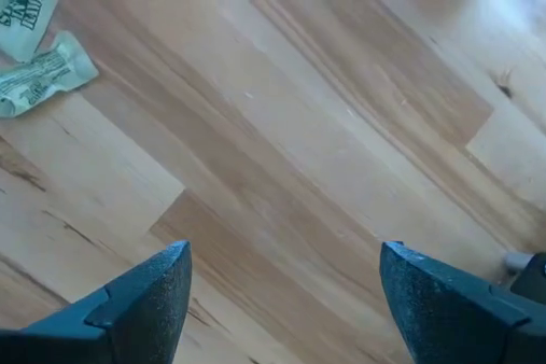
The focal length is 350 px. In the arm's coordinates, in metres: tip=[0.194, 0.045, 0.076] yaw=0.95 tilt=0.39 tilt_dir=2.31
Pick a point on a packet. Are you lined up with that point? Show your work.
Packet: pixel (9, 91)
Where the gripper would land: (263, 230)
Gap right in the image ~ -0.136 m
Gap up in the image ~ 0.075 m
Image right, in the arm's axes = (cos(yaw), sin(yaw)) = (cos(0.95), sin(0.95)) = (0.582, 0.813)
Image up, in the arm's axes = (-sin(yaw), cos(yaw)) = (-0.813, 0.582)
Move = gap right * image right + gap up * image up = -0.136 * (0.582, 0.813) + 0.075 * (-0.813, 0.582) = (-0.140, -0.067) m
Goal = tip + move = (0.194, 0.045) + (-0.140, -0.067) = (0.054, -0.022) m
Length of the move = sqrt((-0.140)**2 + (-0.067)**2) = 0.155 m
Lined up (within 0.02 m)? 0.155 >= 0.02, so no
